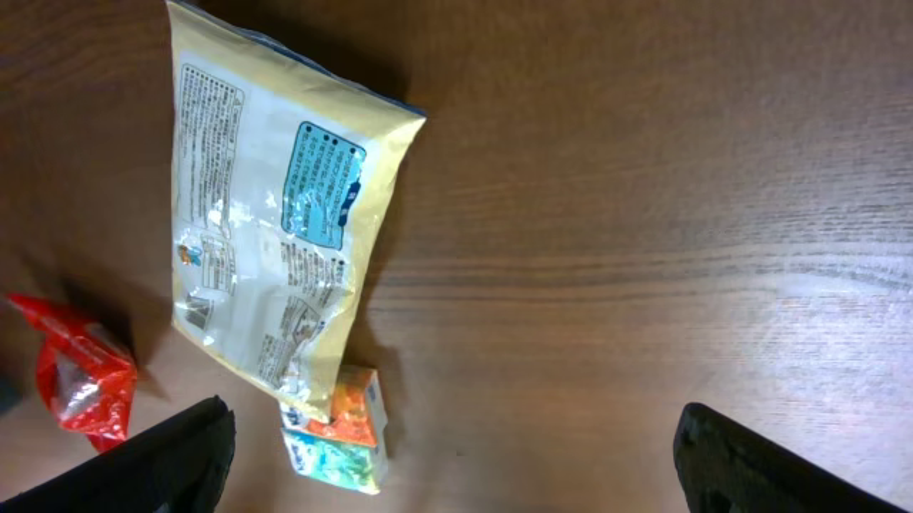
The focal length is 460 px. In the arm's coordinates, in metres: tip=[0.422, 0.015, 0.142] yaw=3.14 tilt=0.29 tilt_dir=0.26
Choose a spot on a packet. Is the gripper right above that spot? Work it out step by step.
Packet: at (79, 372)
Where the gripper would land: (542, 184)
Error right in the picture ≈ -0.334 m
Error up in the picture ≈ -0.173 m
Picture right, in the arm's axes = (cos(yaw), sin(yaw)) = (cos(3.14), sin(3.14)) = (-1.000, 0.002)
Picture up, in the arm's axes = (-sin(yaw), cos(yaw)) = (-0.002, -1.000)
Move = error right × picture right + error up × picture up = -0.334 × (-1.000, 0.002) + (-0.173) × (-0.002, -1.000) = (0.334, 0.172) m
Goal = tip + move = (0.422, 0.015) + (0.334, 0.172) = (0.756, 0.187) m
Distance to move = √(0.334² + 0.172²) = 0.376 m
Lined up (within 0.02 m)? 0.376 ≥ 0.02, so no
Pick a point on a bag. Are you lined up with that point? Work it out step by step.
Bag: at (271, 214)
Where the gripper would land: (542, 184)
Error right in the picture ≈ -0.130 m
Error up in the picture ≈ -0.017 m
Picture right, in the arm's axes = (cos(yaw), sin(yaw)) = (cos(3.14), sin(3.14)) = (-1.000, 0.002)
Picture up, in the arm's axes = (-sin(yaw), cos(yaw)) = (-0.002, -1.000)
Move = error right × picture right + error up × picture up = -0.130 × (-1.000, 0.002) + (-0.017) × (-0.002, -1.000) = (0.130, 0.017) m
Goal = tip + move = (0.422, 0.015) + (0.130, 0.017) = (0.552, 0.032) m
Distance to move = √(0.130² + 0.017²) = 0.131 m
Lined up (within 0.02 m)? 0.131 ≥ 0.02, so no
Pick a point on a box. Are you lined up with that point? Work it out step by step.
Box: at (340, 426)
Where the gripper would land: (542, 184)
Error right in the picture ≈ -0.119 m
Error up in the picture ≈ -0.180 m
Picture right, in the arm's axes = (cos(yaw), sin(yaw)) = (cos(3.14), sin(3.14)) = (-1.000, 0.002)
Picture up, in the arm's axes = (-sin(yaw), cos(yaw)) = (-0.002, -1.000)
Move = error right × picture right + error up × picture up = -0.119 × (-1.000, 0.002) + (-0.180) × (-0.002, -1.000) = (0.119, 0.180) m
Goal = tip + move = (0.422, 0.015) + (0.119, 0.180) = (0.541, 0.195) m
Distance to move = √(0.119² + 0.180²) = 0.216 m
Lined up (within 0.02 m)? 0.216 ≥ 0.02, so no
